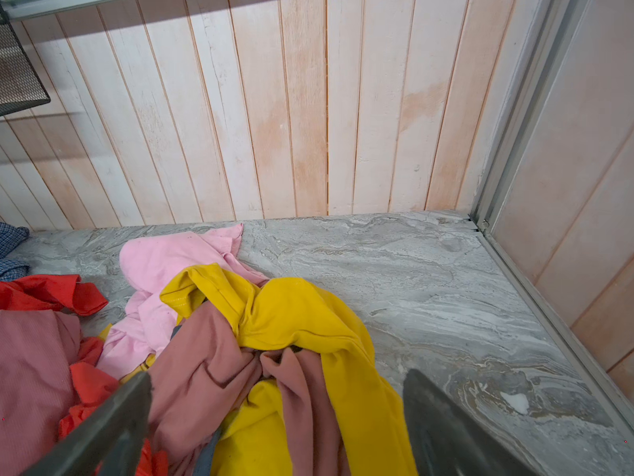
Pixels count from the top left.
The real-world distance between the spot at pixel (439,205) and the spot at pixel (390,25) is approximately 30 centimeters.
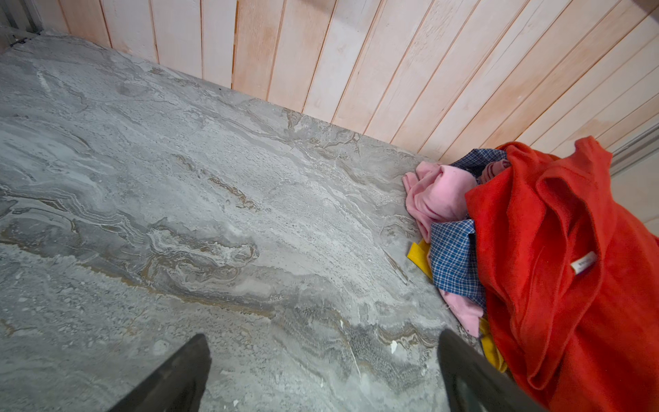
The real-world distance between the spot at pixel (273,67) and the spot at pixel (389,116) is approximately 24 centimeters.
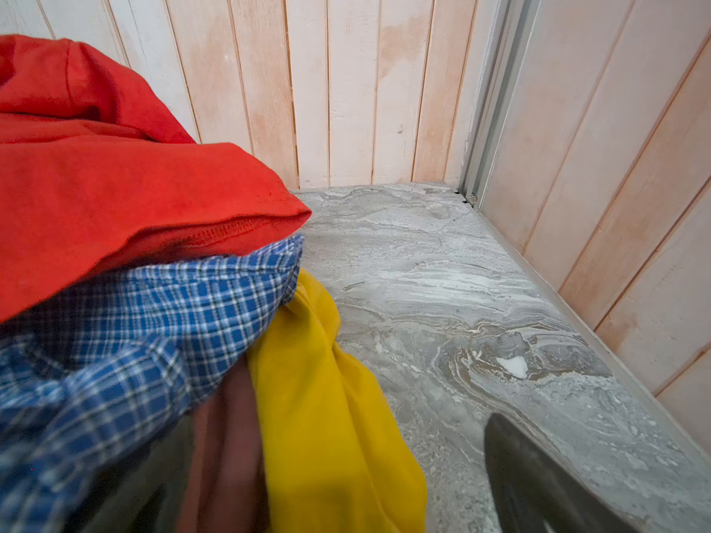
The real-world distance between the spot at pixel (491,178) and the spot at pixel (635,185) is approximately 21 centimeters.
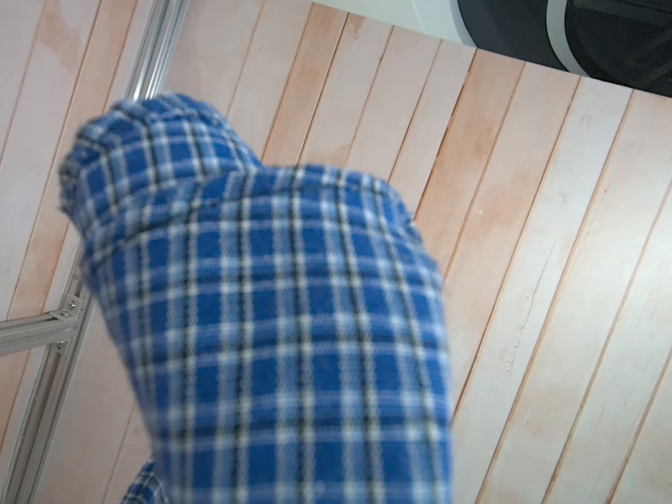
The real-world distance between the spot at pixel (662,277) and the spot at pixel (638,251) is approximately 4 centimeters.
